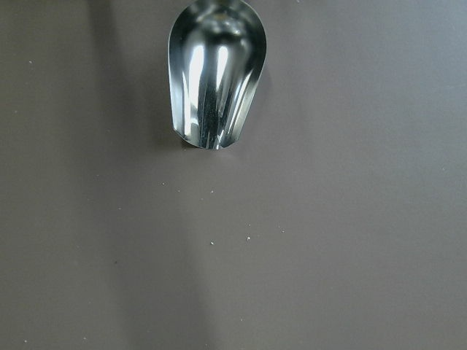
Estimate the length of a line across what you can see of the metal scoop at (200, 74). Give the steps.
True size ≈ 9.0 cm
Edge pixels: (169, 74), (260, 74)
Size in the image = 260 - 169 = 91 px
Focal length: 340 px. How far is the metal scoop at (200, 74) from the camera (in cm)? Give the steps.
Distance = focal length · true size / size in the image = 340 · 9.0 / 91 = 33.6 cm
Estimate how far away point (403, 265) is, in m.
0.36
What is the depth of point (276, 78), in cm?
36.5
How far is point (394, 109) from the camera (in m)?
0.36
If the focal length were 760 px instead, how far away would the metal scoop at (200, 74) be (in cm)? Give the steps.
Distance = focal length · true size / size in the image = 760 · 9.0 / 91 = 75.2 cm
